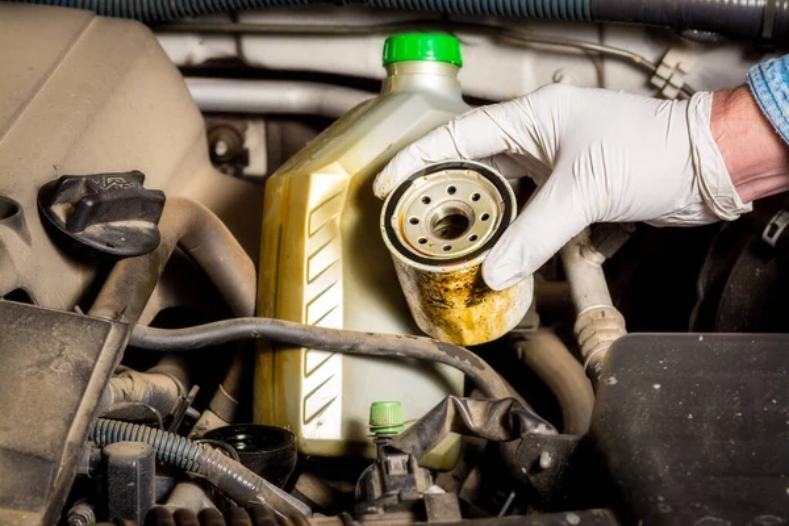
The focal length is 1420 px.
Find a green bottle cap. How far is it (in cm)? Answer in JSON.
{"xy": [422, 47], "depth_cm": 89.3}
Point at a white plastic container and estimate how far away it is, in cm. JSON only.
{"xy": [350, 263], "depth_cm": 86.0}
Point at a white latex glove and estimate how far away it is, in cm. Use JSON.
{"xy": [584, 166], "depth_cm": 84.0}
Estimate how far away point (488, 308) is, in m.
0.823
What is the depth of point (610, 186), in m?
0.835
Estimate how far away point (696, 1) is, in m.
0.923
